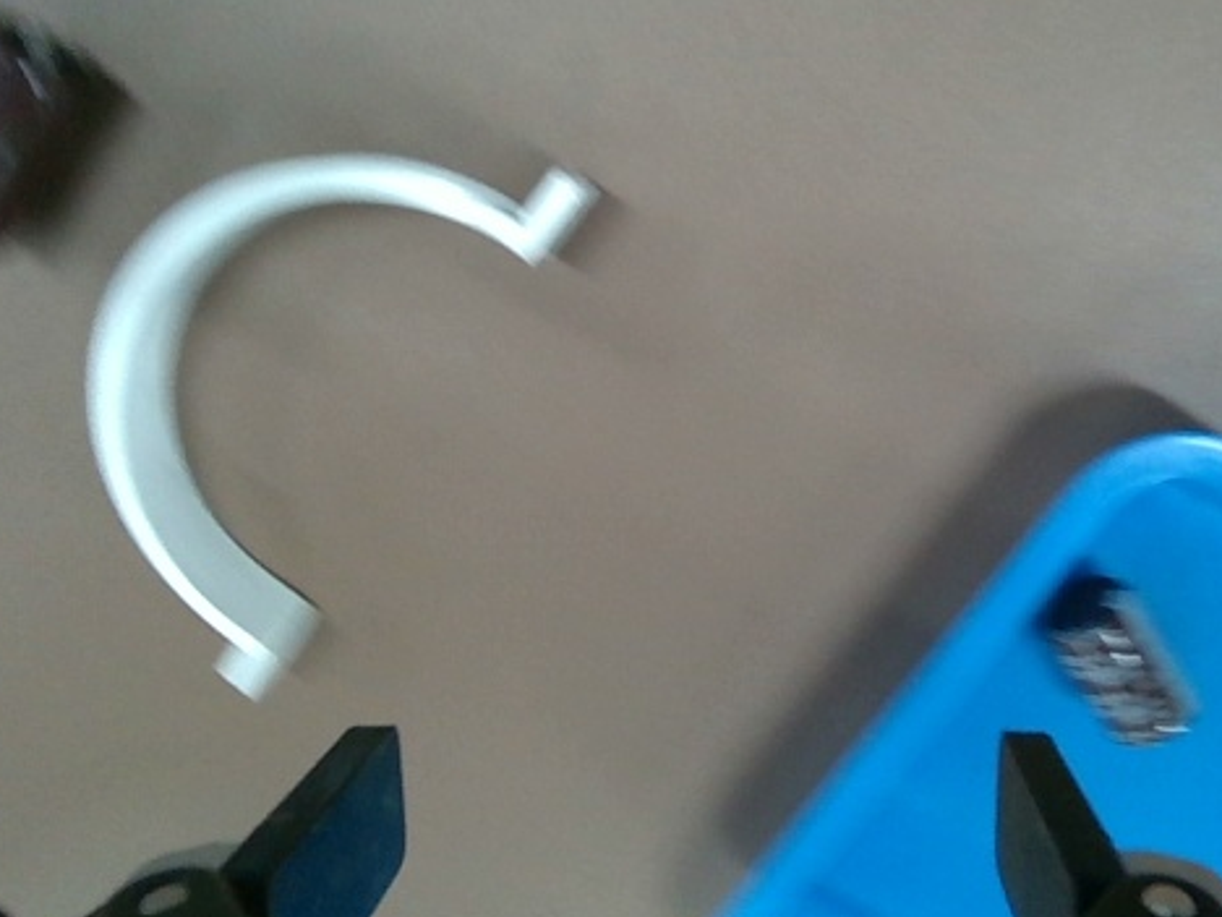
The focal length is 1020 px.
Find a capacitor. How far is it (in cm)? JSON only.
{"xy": [1116, 662], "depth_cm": 30.2}
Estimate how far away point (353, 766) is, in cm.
13.5
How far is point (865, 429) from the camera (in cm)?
31.4
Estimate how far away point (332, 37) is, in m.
0.284
